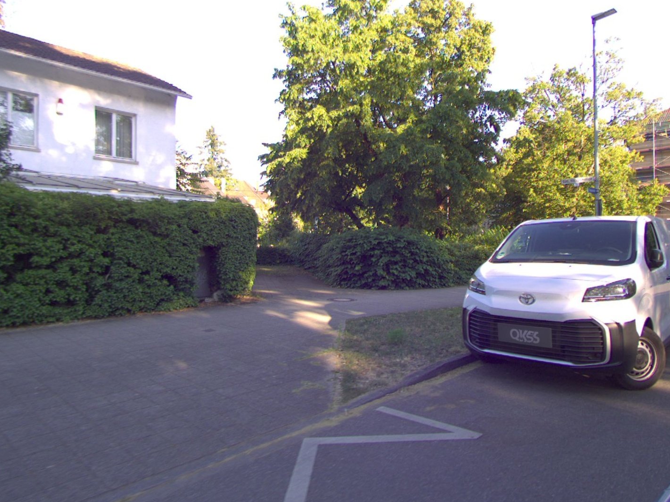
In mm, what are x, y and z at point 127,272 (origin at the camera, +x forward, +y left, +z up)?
(9041, 4043, -410)

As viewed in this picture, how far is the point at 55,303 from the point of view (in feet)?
28.2

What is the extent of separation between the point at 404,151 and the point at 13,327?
45.1 ft

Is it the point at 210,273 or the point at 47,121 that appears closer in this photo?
the point at 210,273

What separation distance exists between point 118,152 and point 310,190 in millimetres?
6950

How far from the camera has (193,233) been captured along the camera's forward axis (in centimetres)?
1020

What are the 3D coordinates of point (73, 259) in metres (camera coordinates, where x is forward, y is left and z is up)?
(8.42, 4.77, -0.14)

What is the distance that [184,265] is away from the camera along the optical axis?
10001 mm

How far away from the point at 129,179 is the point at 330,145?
6.75 meters

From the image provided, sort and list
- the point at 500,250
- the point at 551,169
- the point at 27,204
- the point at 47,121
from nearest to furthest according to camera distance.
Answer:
the point at 500,250 → the point at 27,204 → the point at 47,121 → the point at 551,169

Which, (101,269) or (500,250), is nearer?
(500,250)

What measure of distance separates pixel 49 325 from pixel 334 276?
10.3 m

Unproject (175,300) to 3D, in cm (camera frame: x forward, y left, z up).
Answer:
(987, 338, -100)

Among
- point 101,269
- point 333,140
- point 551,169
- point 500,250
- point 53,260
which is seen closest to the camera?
point 500,250

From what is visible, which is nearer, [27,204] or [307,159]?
[27,204]

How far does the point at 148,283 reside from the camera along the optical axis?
31.1ft

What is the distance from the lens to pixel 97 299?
8679 millimetres

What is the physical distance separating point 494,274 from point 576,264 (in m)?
0.87

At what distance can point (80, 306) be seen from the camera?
8470mm

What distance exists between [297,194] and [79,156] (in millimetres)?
8690

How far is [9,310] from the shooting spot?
25.3 feet

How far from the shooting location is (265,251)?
1262 inches

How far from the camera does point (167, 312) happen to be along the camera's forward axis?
9.46 meters
